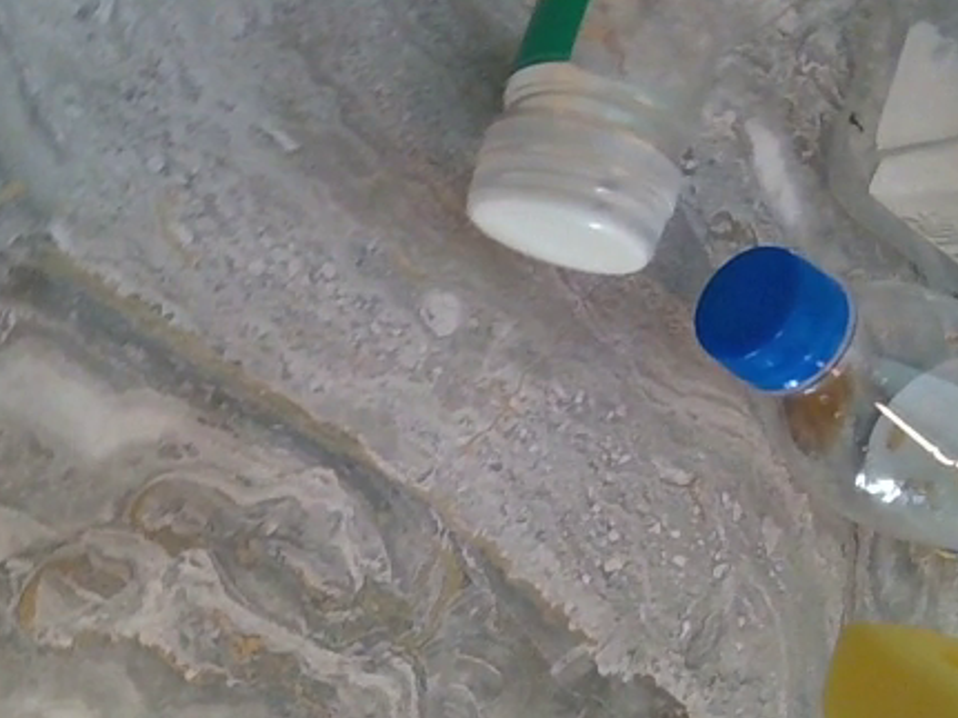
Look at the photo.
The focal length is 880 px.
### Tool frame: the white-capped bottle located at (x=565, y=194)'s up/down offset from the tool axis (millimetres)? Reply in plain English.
Viewed through the wrist-mounted camera, the white-capped bottle located at (x=565, y=194) is displaced vertically from the gripper's boresight by 27 millimeters up.

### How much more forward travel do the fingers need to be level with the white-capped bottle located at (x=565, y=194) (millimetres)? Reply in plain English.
The forward offset of the white-capped bottle located at (x=565, y=194) from the gripper's fingertips along the gripper's pointing direction is 90 millimeters.

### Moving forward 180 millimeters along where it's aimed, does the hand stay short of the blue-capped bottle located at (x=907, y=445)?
no

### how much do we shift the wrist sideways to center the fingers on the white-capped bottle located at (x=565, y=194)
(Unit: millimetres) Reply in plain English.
To line the gripper up with the white-capped bottle located at (x=565, y=194), it needs to move 31 millimeters to the right.

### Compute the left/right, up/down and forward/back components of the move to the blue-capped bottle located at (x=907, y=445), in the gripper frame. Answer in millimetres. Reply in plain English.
The hand-frame displacement from the fingertips to the blue-capped bottle located at (x=907, y=445) is 129 millimeters to the right, 46 millimeters down and 120 millimeters forward.

